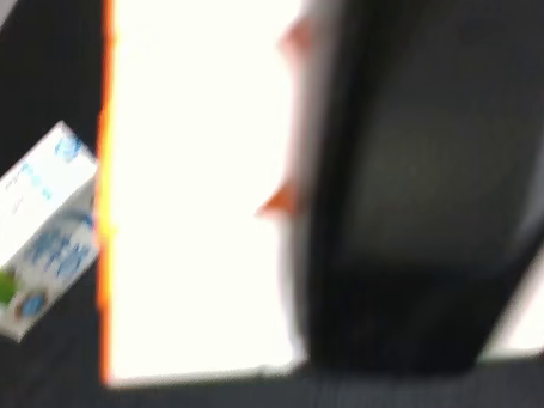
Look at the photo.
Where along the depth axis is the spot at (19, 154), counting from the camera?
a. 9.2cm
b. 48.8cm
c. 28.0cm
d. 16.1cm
b
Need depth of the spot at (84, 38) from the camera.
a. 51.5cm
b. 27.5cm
a
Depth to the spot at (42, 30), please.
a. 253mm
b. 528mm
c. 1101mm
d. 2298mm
b
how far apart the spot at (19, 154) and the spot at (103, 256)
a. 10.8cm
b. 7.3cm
a
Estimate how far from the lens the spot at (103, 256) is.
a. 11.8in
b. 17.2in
b
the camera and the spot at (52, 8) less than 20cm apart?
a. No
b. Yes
a
